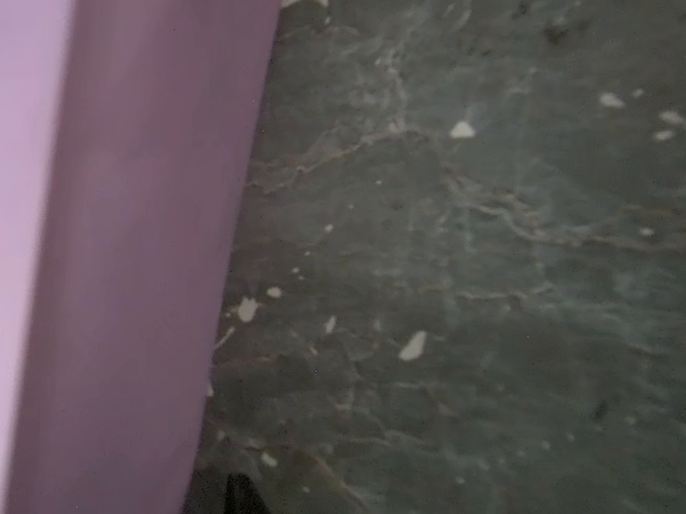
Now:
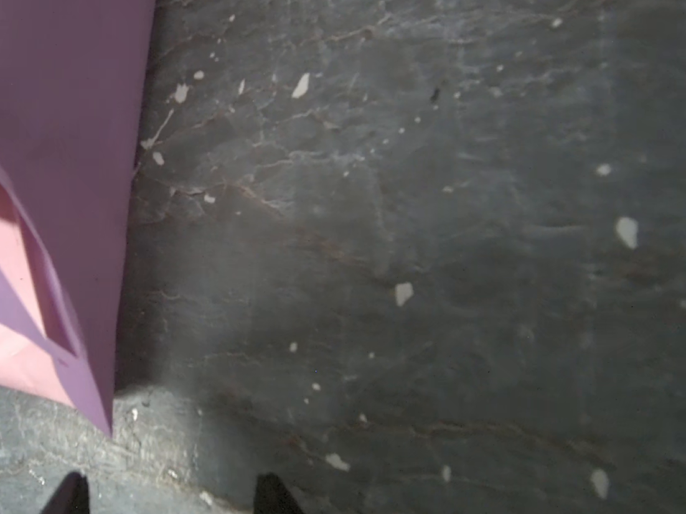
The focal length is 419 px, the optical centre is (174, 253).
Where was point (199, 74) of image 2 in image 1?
[275, 292]
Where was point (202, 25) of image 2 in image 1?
[287, 228]
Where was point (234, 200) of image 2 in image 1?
[303, 472]
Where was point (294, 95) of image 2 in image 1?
[403, 356]
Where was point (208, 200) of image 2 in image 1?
[268, 461]
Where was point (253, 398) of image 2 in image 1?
out of view
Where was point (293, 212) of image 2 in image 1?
[381, 511]
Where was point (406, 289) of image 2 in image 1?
out of view
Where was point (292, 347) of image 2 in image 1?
out of view
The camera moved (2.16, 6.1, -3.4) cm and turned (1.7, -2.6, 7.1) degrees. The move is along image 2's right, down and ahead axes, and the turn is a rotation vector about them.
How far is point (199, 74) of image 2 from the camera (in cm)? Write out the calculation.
In image 1: (275, 292)
Lens distortion: small, but non-square pixels can throw off triangulation
Depth by eye ≈ 13.2 cm
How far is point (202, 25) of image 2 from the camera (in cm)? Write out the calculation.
In image 1: (287, 228)
Lens distortion: small, but non-square pixels can throw off triangulation
Depth by eye ≈ 13.2 cm
